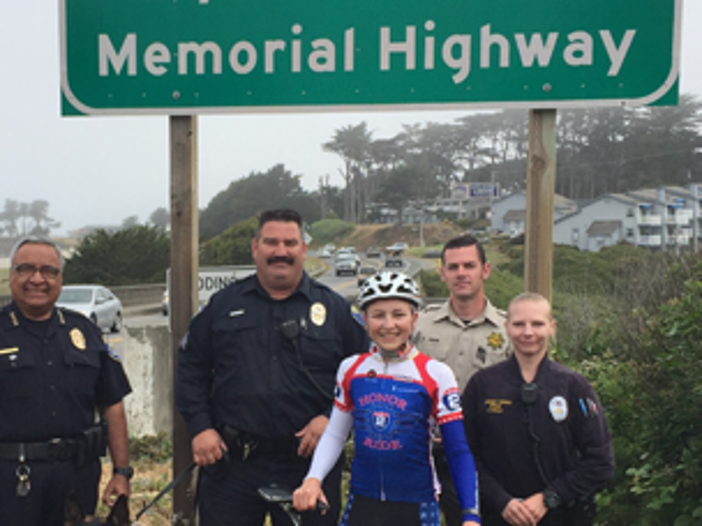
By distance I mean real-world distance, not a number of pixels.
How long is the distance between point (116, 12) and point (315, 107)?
0.98 m

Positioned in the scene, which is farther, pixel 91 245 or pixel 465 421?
pixel 91 245

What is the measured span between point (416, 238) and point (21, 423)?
216 feet

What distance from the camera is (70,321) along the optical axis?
3.28 meters

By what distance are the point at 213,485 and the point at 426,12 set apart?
2175mm

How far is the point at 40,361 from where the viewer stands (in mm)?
3086

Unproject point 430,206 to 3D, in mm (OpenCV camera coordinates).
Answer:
(6996, -5206, 73127)

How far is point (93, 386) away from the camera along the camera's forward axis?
3.22 meters

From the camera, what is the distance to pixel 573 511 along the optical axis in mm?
3050

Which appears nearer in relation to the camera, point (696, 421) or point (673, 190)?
point (696, 421)

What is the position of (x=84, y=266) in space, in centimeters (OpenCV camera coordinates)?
(-1417, 21, 4024)

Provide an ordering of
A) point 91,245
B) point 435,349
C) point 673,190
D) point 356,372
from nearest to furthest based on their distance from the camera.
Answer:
point 356,372
point 435,349
point 91,245
point 673,190

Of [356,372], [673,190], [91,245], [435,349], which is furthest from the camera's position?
[673,190]

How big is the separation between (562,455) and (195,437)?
55.2 inches

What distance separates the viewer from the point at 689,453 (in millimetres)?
4045

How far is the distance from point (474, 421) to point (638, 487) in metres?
1.66

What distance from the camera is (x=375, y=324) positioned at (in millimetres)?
2897

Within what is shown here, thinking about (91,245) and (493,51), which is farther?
(91,245)

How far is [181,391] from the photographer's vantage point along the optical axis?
3.32m

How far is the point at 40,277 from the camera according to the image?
3.10m

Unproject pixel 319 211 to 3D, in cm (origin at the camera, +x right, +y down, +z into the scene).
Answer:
(-280, -444, 6705)

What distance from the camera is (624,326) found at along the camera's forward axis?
9076 millimetres

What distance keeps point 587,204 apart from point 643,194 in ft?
25.3
